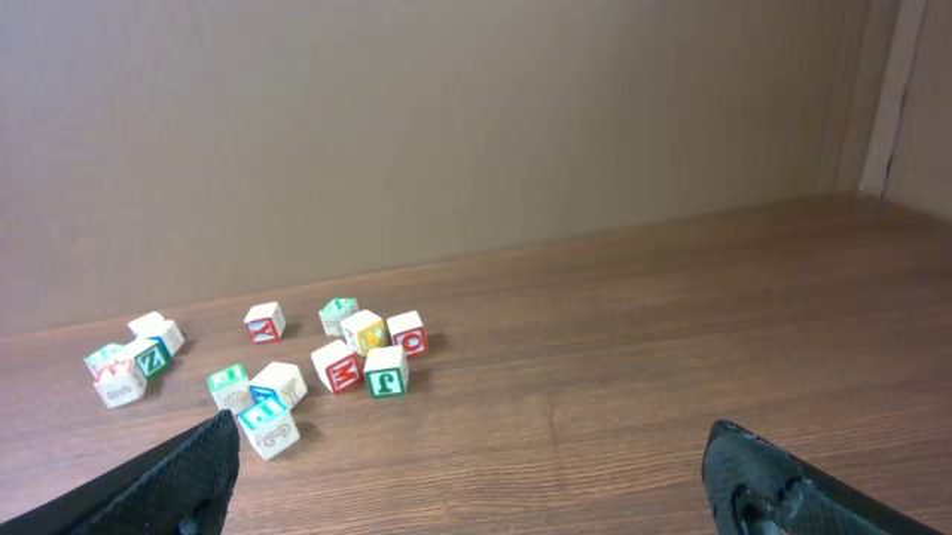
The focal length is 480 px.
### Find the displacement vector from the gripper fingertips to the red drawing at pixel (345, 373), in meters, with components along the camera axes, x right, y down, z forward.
(-0.108, 0.058, 0.323)

